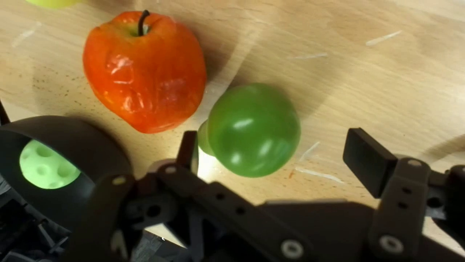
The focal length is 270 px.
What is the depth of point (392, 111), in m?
0.180
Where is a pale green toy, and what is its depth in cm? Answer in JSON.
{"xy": [49, 171], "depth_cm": 30.7}
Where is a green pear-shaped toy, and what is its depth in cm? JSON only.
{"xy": [249, 132], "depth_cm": 16.2}
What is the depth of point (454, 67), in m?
0.153
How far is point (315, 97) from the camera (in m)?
0.194
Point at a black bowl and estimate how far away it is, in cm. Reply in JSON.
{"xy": [76, 140], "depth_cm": 26.0}
